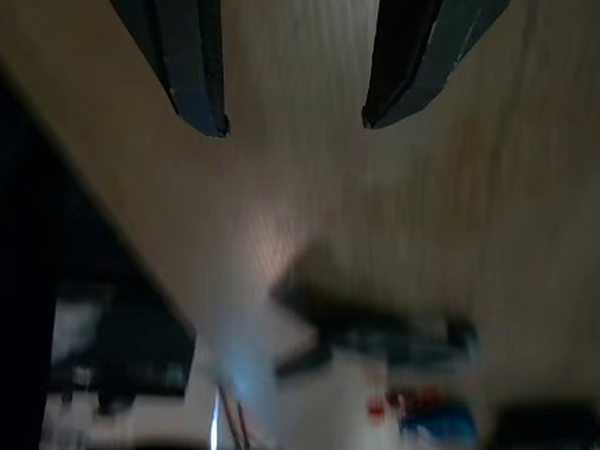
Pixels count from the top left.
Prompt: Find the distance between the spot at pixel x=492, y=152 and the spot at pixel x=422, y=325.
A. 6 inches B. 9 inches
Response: B. 9 inches

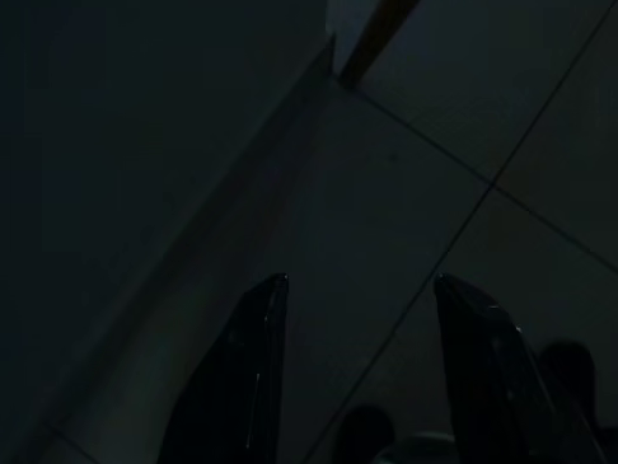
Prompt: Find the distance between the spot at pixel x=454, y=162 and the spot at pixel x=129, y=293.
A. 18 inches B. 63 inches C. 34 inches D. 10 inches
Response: A. 18 inches

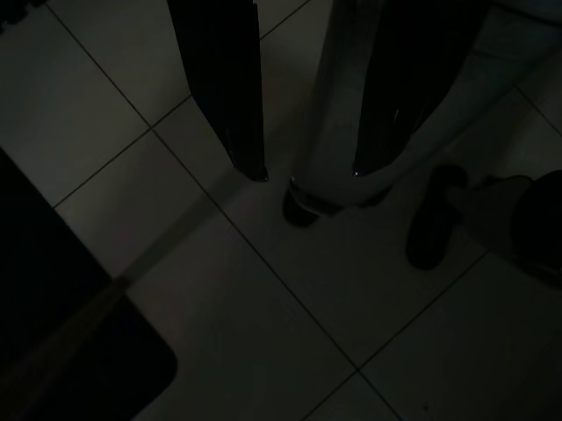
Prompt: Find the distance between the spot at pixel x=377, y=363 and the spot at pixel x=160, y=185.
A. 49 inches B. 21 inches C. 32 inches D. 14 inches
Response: B. 21 inches

